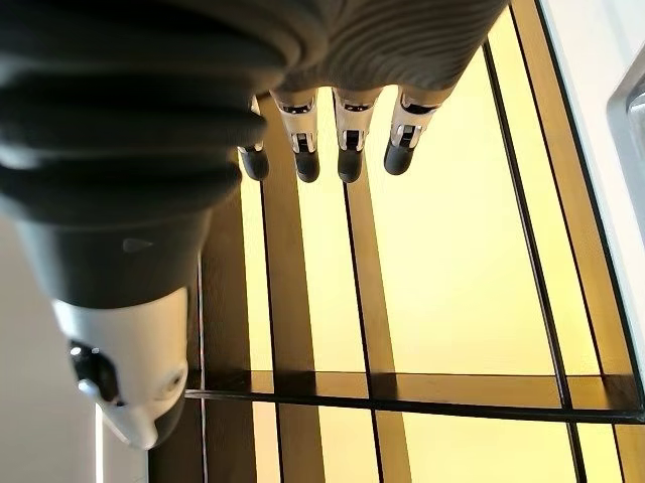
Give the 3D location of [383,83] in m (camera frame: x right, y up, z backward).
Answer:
(0.021, 0.047, -0.087)

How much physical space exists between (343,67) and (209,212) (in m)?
0.051

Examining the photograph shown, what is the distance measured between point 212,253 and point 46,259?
71.0 centimetres

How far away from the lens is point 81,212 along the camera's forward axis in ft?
0.171

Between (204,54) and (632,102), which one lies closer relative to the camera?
(204,54)

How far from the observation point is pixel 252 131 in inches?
2.48

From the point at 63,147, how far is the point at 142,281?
27mm

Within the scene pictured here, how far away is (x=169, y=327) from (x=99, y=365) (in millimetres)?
16

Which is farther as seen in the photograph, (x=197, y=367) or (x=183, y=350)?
(x=197, y=367)

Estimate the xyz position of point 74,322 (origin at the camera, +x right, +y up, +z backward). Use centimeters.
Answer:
(-4.8, -1.3, -6.6)

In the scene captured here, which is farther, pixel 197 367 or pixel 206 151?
pixel 197 367

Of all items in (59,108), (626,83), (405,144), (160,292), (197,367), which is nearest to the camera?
(59,108)

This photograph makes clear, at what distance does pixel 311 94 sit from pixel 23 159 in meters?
0.091

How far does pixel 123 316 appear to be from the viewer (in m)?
0.066

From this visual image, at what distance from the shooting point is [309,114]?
140 millimetres

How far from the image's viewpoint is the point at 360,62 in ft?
0.258

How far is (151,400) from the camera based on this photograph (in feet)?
0.255

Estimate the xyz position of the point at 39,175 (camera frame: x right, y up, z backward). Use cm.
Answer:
(-4.1, 1.3, -4.9)

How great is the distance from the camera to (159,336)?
2.85 inches

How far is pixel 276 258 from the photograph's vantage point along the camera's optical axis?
671mm

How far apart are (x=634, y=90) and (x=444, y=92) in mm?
290

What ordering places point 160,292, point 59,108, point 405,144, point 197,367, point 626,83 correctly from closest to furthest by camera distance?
point 59,108 < point 160,292 < point 405,144 < point 626,83 < point 197,367

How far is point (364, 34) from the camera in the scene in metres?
0.070
